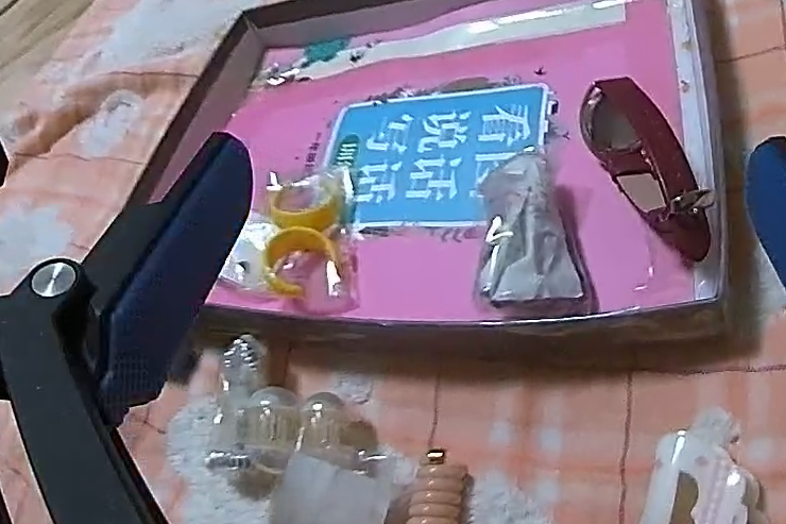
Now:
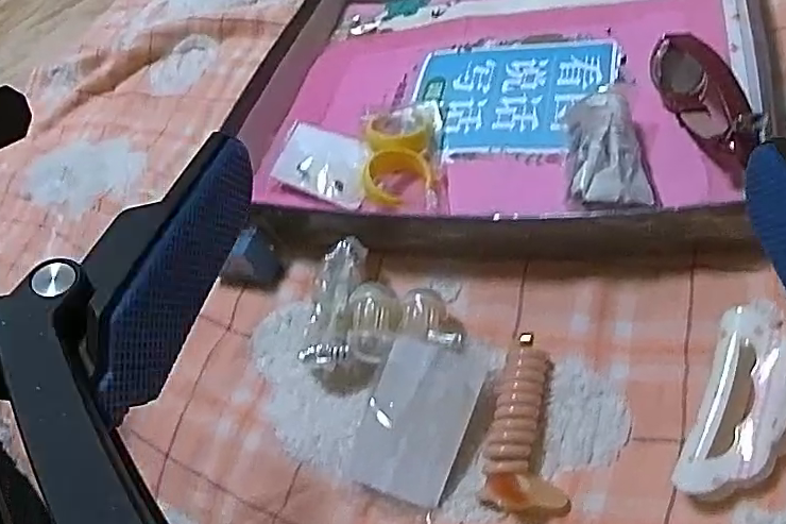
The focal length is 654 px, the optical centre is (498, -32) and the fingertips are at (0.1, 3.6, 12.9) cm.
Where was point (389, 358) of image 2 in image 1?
[286, 475]
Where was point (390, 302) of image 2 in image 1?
[288, 410]
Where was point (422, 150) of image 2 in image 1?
[328, 227]
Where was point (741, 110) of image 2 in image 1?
[680, 184]
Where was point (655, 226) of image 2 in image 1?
[574, 335]
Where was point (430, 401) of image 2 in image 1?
[332, 523]
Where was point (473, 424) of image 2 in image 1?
out of view
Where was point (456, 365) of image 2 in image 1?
[358, 485]
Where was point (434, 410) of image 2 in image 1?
out of view
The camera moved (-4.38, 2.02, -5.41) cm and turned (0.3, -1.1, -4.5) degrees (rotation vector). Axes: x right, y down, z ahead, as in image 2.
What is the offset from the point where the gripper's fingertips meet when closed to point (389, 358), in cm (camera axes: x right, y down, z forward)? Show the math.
In image 1: (286, 475)
Lens distortion: too large to triangulate
Depth by eye ≈ 23.1 cm
Right of the camera ≈ -4.5 cm
Down from the camera ≈ 16.0 cm
From the fingertips = (right, down, depth) − fingertips = (-4.5, 16.0, 23.1) − (0.1, 3.6, 12.9) = (-4.6, 12.4, 10.2) cm
Between the fingers? no
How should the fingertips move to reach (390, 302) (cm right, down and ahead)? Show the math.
In image 1: (288, 410)
Lens distortion: too large to triangulate
Depth by eye ≈ 25.6 cm
Right of the camera ≈ -4.7 cm
Down from the camera ≈ 14.6 cm
From the fingertips = (right, down, depth) − fingertips = (-4.7, 14.6, 25.6) − (0.1, 3.6, 12.9) = (-4.8, 11.0, 12.7) cm
Between the fingers? no
